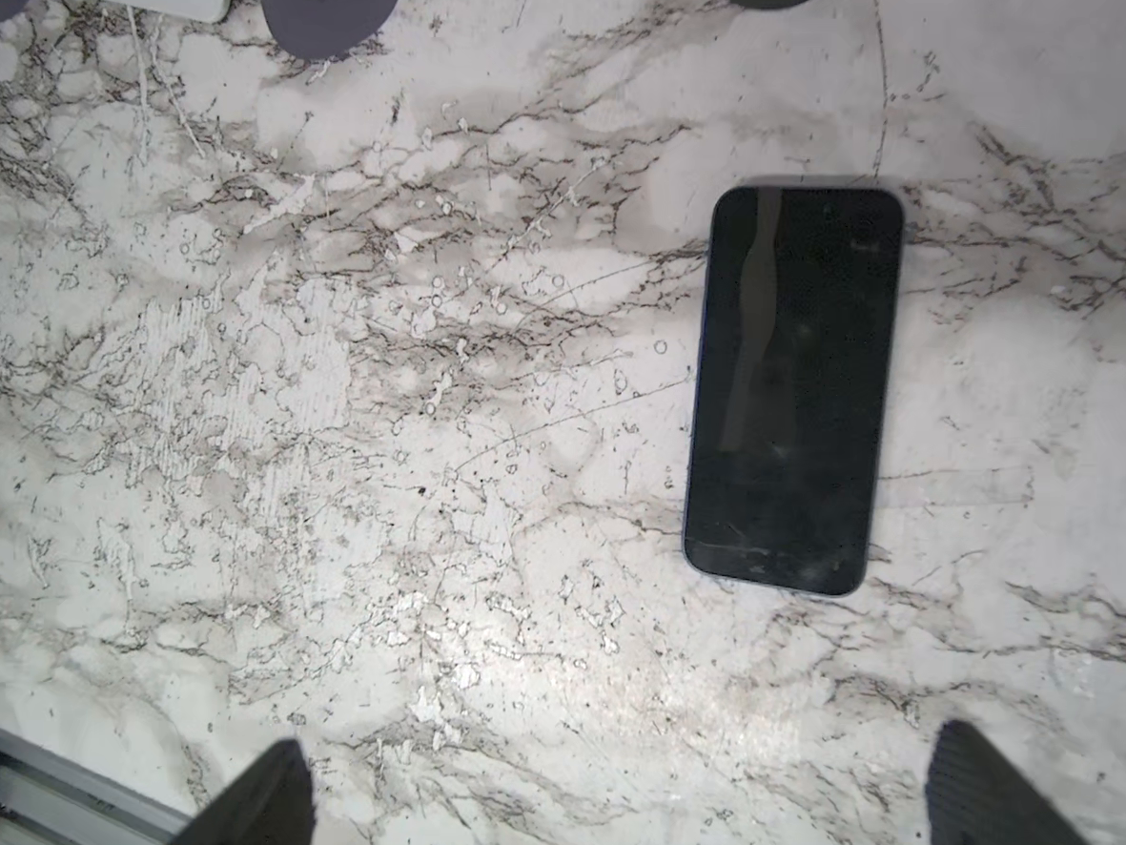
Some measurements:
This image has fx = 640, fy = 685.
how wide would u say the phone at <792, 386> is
Looks like 7.1 cm.
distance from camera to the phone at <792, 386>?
Roughly 24.9 cm.
